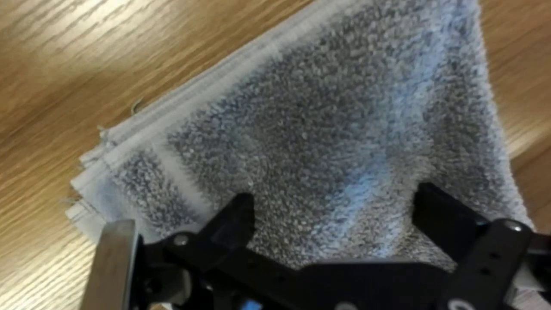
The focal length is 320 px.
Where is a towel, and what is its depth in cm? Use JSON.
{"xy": [341, 113], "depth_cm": 14.1}
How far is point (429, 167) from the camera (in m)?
0.157
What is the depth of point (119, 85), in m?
0.132
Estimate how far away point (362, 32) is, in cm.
13.0
